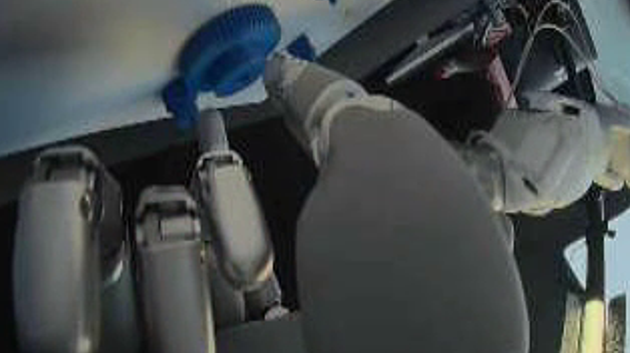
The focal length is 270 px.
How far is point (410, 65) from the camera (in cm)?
145.5
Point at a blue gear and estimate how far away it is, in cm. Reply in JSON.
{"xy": [231, 49], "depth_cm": 13.5}
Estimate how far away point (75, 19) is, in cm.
6.9
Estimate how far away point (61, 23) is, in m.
0.07
